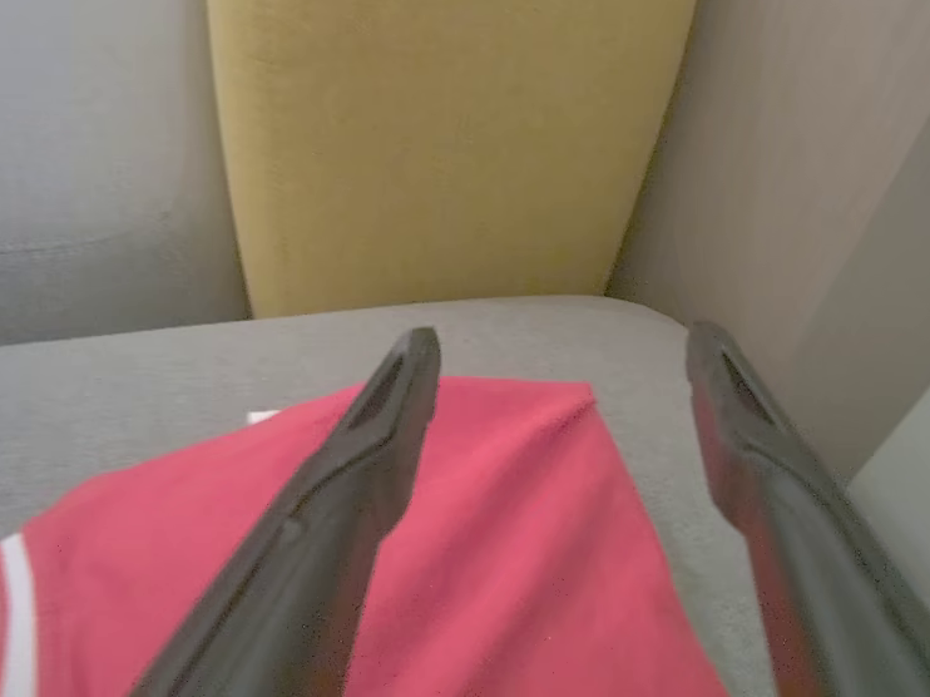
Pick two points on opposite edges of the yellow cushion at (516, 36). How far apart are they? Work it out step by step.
True size ≈ 30.9 cm
Edge pixels: (211, 57), (692, 25)
Apparent size = √((692 − 211)² + (57 − 25)²) = 482 px
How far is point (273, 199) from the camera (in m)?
0.414
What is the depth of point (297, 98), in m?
0.363
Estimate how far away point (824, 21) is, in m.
0.361
